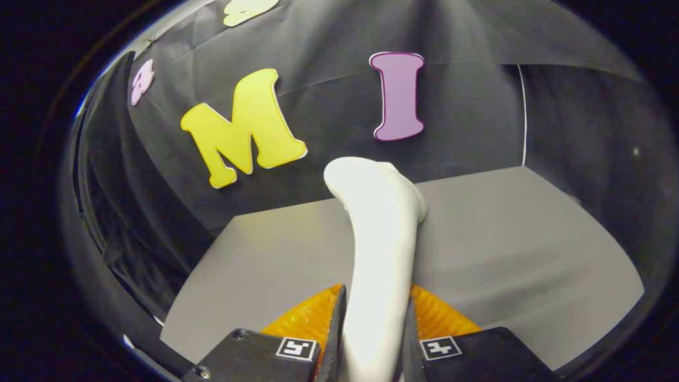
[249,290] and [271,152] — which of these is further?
[271,152]

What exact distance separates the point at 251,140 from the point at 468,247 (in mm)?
558

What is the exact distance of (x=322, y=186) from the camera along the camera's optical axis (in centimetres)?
62.5

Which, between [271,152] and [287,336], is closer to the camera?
[287,336]

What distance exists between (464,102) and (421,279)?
1.855ft

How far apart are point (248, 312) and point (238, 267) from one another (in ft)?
0.272

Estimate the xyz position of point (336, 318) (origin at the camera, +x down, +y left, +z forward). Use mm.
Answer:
(76, 5, 94)

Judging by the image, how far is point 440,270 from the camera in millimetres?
154

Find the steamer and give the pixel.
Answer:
(378, 252)

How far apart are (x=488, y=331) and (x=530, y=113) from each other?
25.57 inches

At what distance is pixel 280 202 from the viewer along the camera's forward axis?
2.088 feet

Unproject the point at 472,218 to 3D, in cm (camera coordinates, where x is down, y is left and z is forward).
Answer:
(3.2, -14.4, 19.9)

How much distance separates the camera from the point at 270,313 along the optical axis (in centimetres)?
16.0

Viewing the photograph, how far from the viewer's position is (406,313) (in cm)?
9.5

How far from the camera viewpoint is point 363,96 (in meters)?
0.501

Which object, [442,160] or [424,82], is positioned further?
[442,160]

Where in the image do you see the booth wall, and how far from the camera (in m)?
(474, 114), 0.479 m

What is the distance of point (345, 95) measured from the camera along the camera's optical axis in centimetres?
49.5

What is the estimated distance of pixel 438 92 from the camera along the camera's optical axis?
49.4 centimetres
